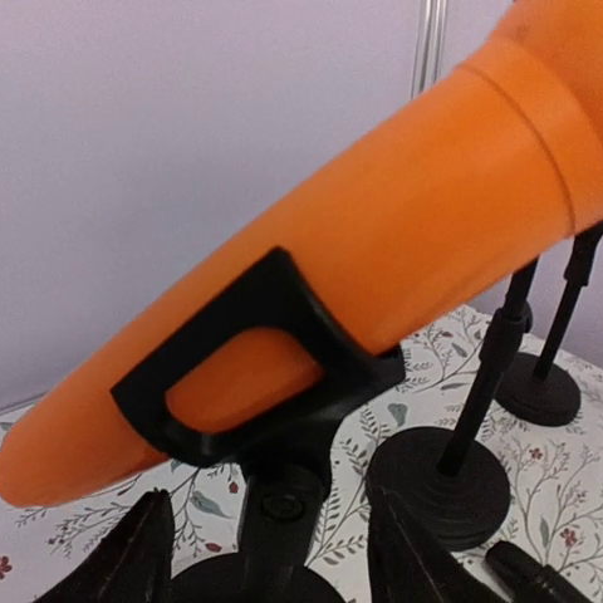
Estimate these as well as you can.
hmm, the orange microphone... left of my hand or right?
It's right for the orange microphone.
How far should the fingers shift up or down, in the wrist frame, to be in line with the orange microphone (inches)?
3.4 inches up in the wrist view.
